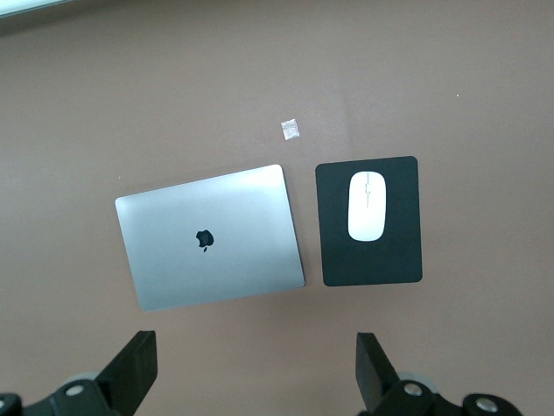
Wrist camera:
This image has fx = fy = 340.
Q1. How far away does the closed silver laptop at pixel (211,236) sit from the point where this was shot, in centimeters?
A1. about 57.8 cm

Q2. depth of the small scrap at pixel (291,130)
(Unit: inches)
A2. about 22.0 in

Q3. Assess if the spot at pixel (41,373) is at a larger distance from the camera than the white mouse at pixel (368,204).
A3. yes

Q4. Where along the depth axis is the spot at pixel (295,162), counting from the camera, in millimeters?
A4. about 563 mm

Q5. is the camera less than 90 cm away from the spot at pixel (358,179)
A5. yes

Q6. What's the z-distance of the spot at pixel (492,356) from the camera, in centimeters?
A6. about 55.5 cm

